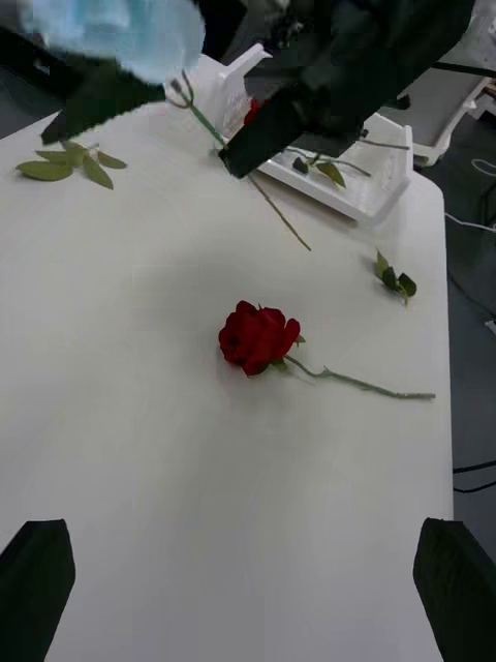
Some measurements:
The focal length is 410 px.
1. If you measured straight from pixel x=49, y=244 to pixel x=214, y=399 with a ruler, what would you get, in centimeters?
around 27.2 centimeters
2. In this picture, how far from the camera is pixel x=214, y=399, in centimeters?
around 43.5 centimeters
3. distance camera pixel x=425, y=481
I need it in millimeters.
around 469 millimeters
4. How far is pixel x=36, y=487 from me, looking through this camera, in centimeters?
around 32.9 centimeters
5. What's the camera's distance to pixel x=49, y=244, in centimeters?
around 48.2 centimeters
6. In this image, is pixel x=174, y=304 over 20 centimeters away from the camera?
yes
